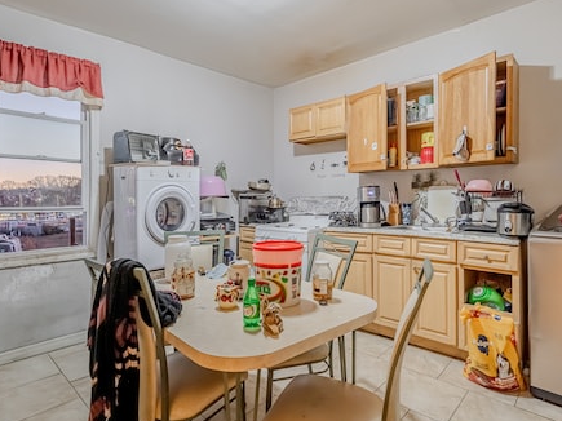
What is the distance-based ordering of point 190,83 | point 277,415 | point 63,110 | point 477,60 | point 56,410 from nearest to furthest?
point 277,415 → point 56,410 → point 477,60 → point 63,110 → point 190,83

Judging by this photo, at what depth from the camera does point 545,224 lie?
90.2 inches

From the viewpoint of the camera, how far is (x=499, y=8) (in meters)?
2.76

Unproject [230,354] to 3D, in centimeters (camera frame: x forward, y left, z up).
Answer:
(105, 15, -42)

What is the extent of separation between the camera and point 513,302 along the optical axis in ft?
7.56

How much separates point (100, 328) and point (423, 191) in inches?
117

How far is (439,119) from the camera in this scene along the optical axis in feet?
9.56

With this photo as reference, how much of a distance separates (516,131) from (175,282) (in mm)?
2761

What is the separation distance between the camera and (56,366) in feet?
8.99

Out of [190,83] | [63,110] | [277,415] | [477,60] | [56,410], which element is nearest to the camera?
[277,415]

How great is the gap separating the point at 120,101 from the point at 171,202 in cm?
111

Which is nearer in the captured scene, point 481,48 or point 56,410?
point 56,410

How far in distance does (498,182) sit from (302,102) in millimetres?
2542

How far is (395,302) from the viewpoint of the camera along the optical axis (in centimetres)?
294

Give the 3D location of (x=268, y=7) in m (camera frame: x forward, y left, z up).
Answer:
(2.74, 0.10, 1.64)

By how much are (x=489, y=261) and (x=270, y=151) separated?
3.13 meters

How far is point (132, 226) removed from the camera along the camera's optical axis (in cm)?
305

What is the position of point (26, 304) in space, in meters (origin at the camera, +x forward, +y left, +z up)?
(2.95, 2.06, -0.75)

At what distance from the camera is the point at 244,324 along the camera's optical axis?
1248 millimetres

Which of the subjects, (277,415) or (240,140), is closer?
(277,415)

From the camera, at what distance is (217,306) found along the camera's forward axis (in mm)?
1497

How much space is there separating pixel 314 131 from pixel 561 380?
3.00 meters
